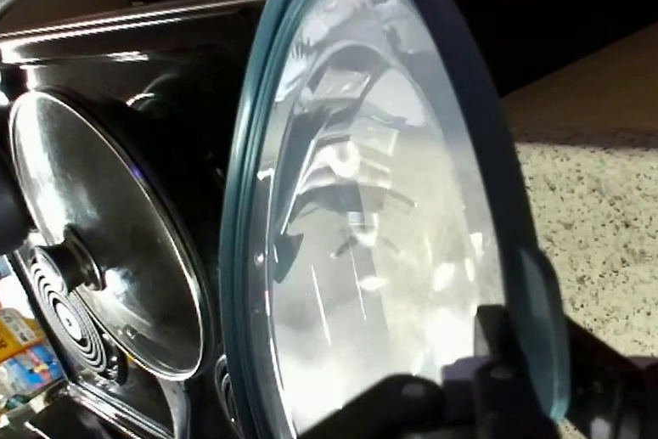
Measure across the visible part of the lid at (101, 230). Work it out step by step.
True size ≈ 26.2 cm
Opposite edges: (23, 94), (185, 377)
Apparent size = √((185 − 23)² + (377 − 94)²) = 326 px
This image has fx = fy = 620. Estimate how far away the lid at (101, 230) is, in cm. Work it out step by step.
Distance = focal length × true size ÷ apparent size = 620 × 26.2 ÷ 326 = 49.8 cm
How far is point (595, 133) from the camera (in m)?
0.358
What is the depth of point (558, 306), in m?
0.143
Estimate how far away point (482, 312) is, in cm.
16.3
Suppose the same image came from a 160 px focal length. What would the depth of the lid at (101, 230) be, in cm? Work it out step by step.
Distance = focal length × true size ÷ apparent size = 160 × 26.2 ÷ 326 = 12.9 cm
